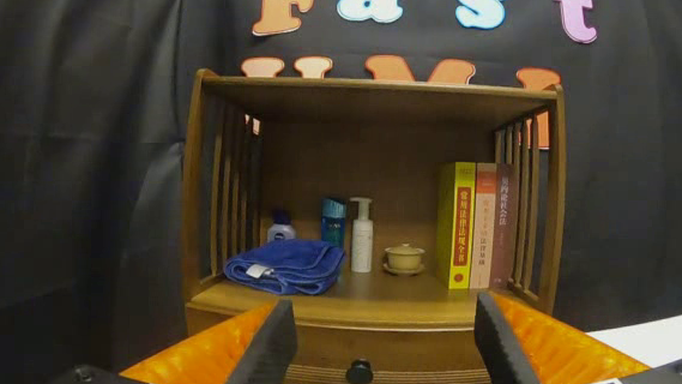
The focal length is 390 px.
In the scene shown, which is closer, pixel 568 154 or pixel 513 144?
pixel 513 144

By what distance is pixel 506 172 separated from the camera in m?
0.74

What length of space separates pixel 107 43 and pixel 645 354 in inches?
66.50

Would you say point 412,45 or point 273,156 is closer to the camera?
point 273,156

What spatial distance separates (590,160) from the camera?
4.226 ft

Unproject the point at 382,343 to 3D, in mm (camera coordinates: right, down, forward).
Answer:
(57, 270, 564)

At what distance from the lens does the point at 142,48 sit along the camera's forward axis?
3.956 feet

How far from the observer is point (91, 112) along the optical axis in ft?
3.16

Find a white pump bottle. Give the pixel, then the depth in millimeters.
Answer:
(362,238), 916 millimeters

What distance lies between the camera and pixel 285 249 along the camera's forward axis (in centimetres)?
76.7

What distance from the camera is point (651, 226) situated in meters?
1.22

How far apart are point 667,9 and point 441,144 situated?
1491mm

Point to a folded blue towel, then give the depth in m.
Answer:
(287, 265), 0.717 m

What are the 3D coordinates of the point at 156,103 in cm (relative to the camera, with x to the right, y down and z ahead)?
(-69.2, -34.8, 130.9)

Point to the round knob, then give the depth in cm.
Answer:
[360,375], 54.2 cm

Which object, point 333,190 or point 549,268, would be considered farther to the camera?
point 333,190

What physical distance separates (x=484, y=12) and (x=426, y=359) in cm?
145.8

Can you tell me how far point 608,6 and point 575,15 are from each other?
215 mm

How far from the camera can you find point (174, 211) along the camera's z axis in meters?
1.35

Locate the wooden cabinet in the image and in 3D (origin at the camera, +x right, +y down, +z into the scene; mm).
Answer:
(374, 288), at (63, 224, 769)

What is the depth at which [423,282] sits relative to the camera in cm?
81.4
